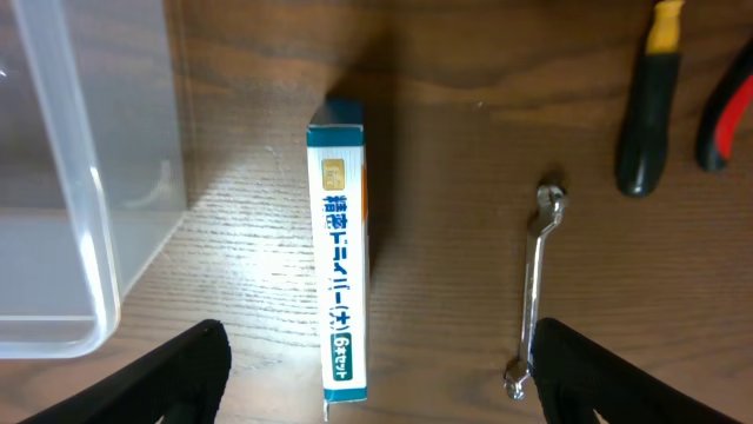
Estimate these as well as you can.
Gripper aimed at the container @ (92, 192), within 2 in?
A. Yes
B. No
B. No

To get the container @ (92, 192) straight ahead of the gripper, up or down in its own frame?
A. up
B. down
A. up

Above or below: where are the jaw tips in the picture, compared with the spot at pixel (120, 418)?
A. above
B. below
A. above

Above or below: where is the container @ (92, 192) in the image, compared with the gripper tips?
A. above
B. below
A. above

